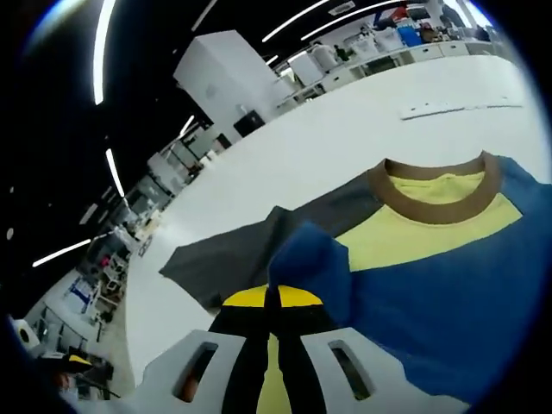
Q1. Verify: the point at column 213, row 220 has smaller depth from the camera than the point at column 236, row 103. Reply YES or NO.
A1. YES

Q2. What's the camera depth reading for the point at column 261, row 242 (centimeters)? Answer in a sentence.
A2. From where the picture was taken, the point at column 261, row 242 is about 21.5 cm away.

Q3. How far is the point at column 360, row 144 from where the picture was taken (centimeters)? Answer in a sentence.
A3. The range from the camera to the point at column 360, row 144 is 24.2 cm.

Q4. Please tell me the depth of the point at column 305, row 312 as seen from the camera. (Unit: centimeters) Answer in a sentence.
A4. The point at column 305, row 312 lies at roughly 7.3 cm from the camera.

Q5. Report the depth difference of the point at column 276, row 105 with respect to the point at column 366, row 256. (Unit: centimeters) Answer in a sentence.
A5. The point at column 276, row 105 is more remote from the camera than the point at column 366, row 256 by 245.3 cm.

